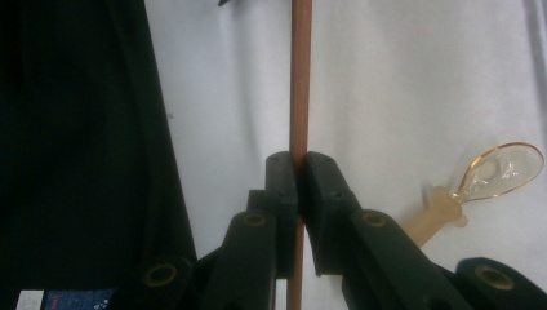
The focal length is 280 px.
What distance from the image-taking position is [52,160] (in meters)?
0.172

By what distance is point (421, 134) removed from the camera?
0.166 m

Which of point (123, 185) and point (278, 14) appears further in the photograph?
point (123, 185)

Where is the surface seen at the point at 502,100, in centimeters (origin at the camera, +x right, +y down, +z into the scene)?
(13.9, -3.3, 16.8)

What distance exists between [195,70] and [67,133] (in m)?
0.094

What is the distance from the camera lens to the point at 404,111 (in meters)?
0.164

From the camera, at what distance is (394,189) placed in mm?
165

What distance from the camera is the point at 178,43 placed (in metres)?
0.154

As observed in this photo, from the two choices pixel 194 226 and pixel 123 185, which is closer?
pixel 194 226

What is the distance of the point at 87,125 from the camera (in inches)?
7.02

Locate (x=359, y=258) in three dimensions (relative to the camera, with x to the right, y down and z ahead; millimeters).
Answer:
(19, 23, 61)

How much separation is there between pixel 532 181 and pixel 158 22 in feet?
0.789

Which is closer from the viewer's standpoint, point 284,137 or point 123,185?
point 284,137

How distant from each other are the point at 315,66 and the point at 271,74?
0.084 feet

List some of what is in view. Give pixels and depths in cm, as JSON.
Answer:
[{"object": "reddish-brown chopstick", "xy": [299, 84], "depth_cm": 8.3}]

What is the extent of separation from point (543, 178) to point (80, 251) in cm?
29.5

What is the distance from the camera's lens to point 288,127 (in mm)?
159

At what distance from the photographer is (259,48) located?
0.157 m
